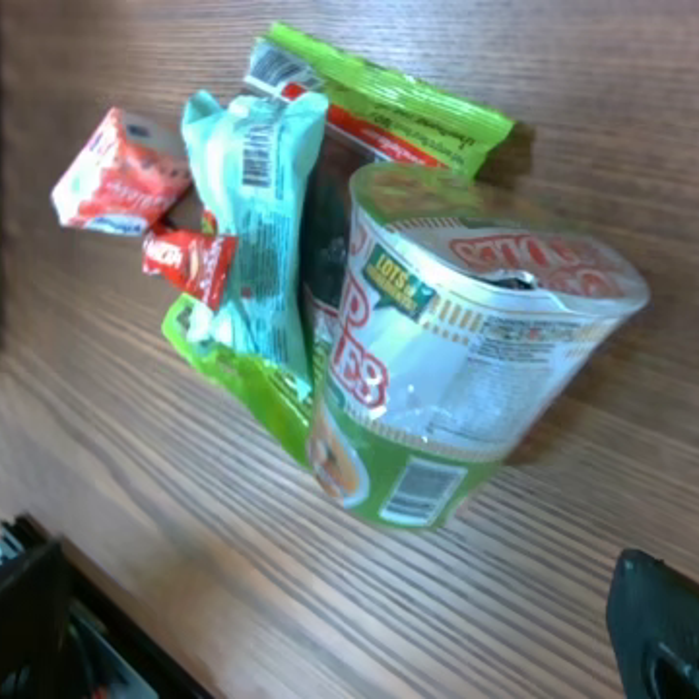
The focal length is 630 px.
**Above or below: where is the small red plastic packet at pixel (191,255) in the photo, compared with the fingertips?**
The small red plastic packet at pixel (191,255) appears above the fingertips in the photo.

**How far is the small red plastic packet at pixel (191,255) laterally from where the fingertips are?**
7.1 cm to the left, roughly.

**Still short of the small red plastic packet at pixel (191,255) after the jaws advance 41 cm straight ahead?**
no

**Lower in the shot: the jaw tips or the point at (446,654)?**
In the shot, the point at (446,654) appears lower than the jaw tips.

